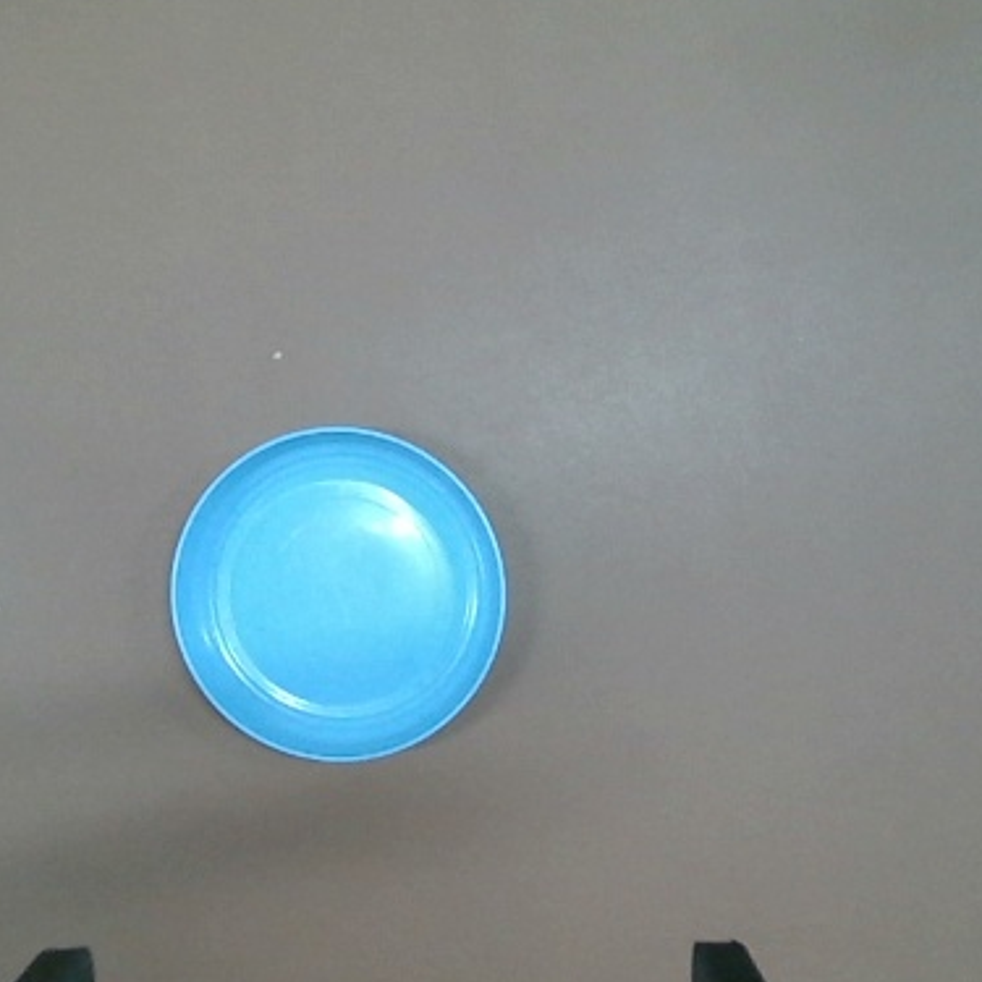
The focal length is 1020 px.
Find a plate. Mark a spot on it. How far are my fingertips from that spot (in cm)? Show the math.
Where the fingertips would meet: pixel (394, 962), depth ≈ 16.4 cm
Plate: pixel (341, 593), depth ≈ 61.2 cm
Forward = object depth − fingertip depth = 61.2 − 16.4 = 44.8 cm
Right of the fingertips ≈ -6.1 cm
Down from the fingertips ≈ -6.0 cm
Distance = √(forward² + right² + down²) = √(44.8² + (-6.1)² + (-6.0)²) = 45.6 cm
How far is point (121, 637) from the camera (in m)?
0.62
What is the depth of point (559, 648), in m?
0.62
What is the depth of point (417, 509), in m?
0.61
